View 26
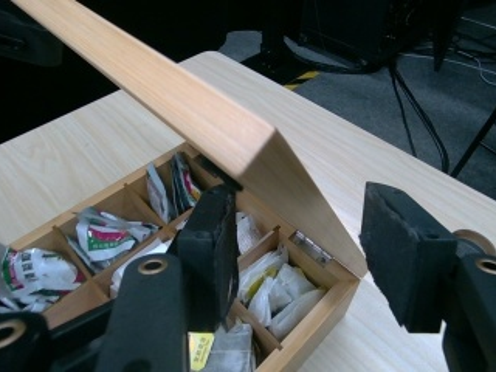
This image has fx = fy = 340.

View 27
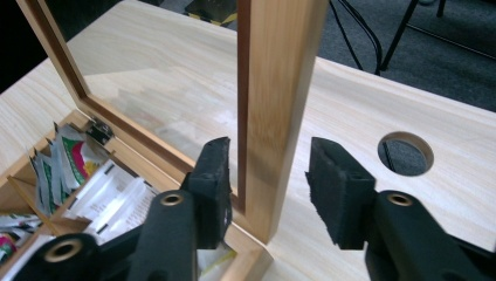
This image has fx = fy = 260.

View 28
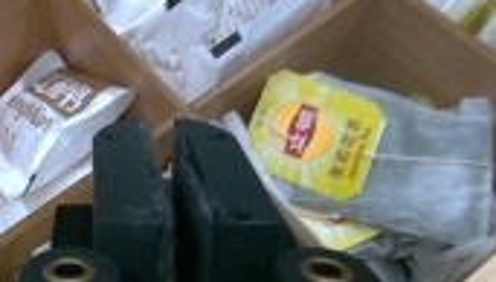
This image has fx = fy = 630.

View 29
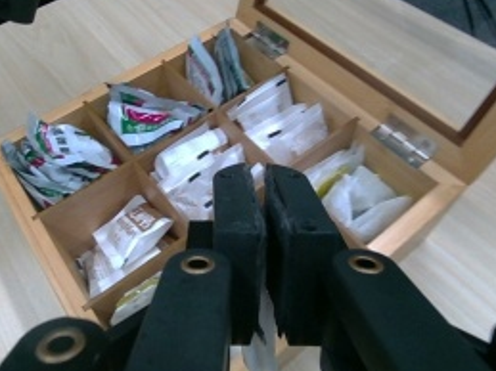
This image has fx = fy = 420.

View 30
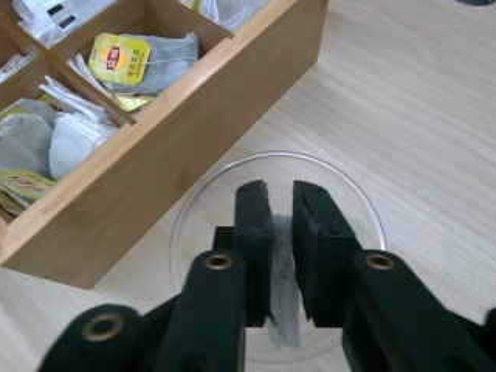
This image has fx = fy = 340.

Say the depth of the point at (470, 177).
It's about 217 millimeters away.
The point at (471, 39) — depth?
Close to 268 millimeters.
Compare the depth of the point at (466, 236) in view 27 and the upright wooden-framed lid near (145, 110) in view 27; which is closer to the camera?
The closer one is the point at (466, 236) in view 27.
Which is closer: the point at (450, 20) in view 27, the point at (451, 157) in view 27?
The point at (451, 157) in view 27, by the look of it.
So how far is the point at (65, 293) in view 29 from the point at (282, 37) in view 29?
~241 millimeters
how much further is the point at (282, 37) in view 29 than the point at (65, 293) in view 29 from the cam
About 105 millimeters.
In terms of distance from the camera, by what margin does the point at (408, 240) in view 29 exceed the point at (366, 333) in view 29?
Roughly 187 millimeters farther from the camera.
